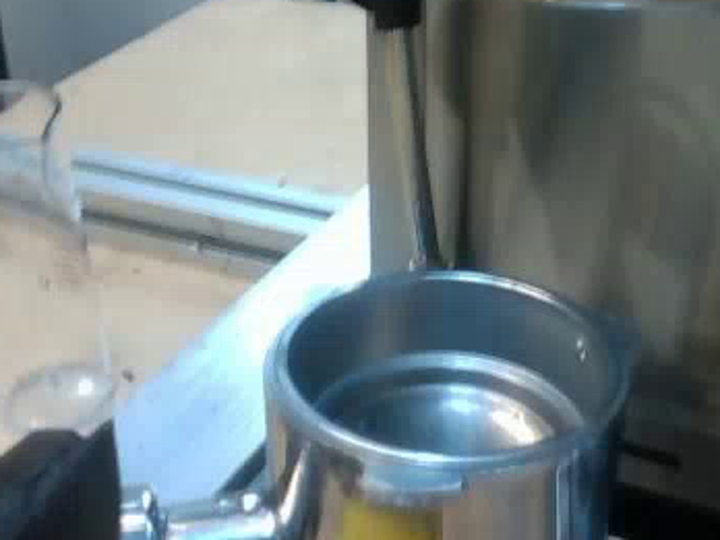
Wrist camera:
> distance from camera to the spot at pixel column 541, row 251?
Approx. 34.2 centimeters
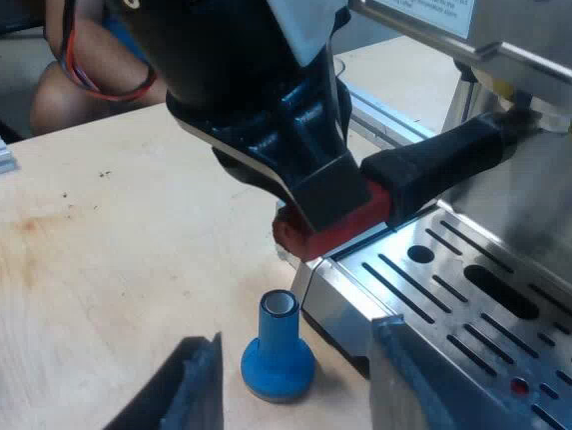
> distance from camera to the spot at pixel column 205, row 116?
Approx. 19.8 centimeters
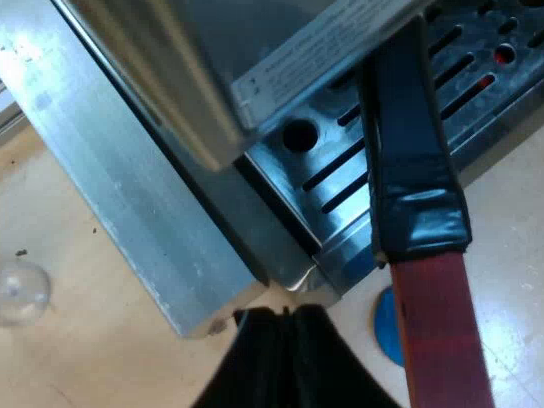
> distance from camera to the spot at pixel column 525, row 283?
Approx. 35.1 centimeters
